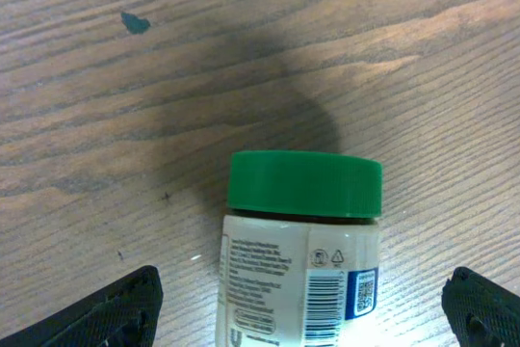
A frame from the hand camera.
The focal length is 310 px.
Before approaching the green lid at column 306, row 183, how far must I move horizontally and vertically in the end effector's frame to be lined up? 0.2 centimeters to the right; 2.2 centimeters up
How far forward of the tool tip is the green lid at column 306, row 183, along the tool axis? 2.4 centimeters
